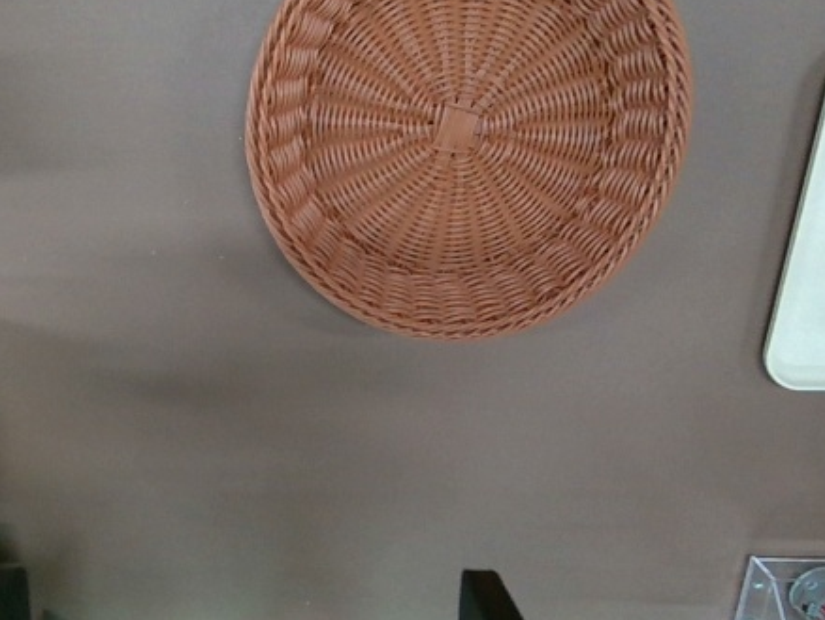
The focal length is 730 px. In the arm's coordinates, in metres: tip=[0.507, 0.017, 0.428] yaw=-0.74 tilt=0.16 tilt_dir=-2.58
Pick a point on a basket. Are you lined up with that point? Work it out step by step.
Basket: pixel (468, 114)
Going straight down, the gripper lands at: (307, 252)
Offset right in the image ~ 0.115 m
Offset up in the image ~ 0.095 m
Image right, in the arm's axes = (cos(yaw), sin(yaw)) = (cos(-0.74), sin(-0.74)) = (0.738, -0.674)
Image up, in the arm's axes = (-sin(yaw), cos(yaw)) = (0.674, 0.738)
Move = offset right * image right + offset up * image up = 0.115 * (0.738, -0.674) + 0.095 * (0.674, 0.738) = (0.149, -0.007) m
Target = tip + move = (0.507, 0.017) + (0.149, -0.007) = (0.656, 0.010) m
Length of the move = sqrt(0.149**2 + (-0.007)**2) = 0.149 m
Lined up (within 0.02 m)? 0.149 >= 0.02, so no
